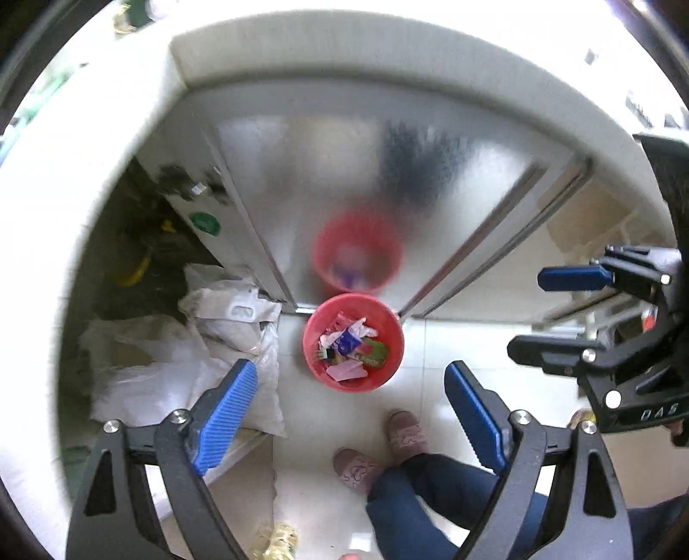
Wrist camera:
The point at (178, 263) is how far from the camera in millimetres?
411 mm, roughly.
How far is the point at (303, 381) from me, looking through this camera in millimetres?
The camera is 724 mm from the point at (303, 381).
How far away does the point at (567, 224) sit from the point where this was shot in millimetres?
Estimated at 248 mm.
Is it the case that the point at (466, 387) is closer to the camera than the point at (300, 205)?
Yes
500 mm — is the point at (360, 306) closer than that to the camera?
No
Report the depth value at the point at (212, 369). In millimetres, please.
I'd estimate 379 mm.
